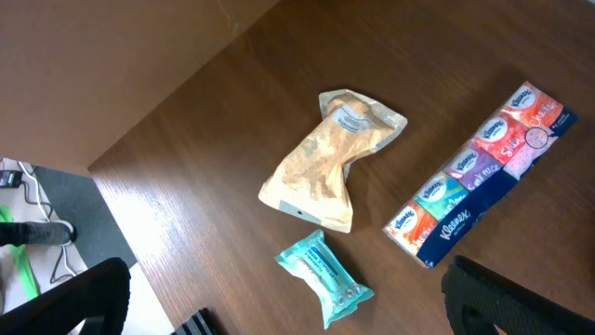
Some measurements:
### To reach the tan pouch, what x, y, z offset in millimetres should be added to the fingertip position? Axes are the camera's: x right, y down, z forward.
[10, 0, 352]

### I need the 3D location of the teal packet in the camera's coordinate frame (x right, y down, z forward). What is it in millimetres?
[12, 124, 408]

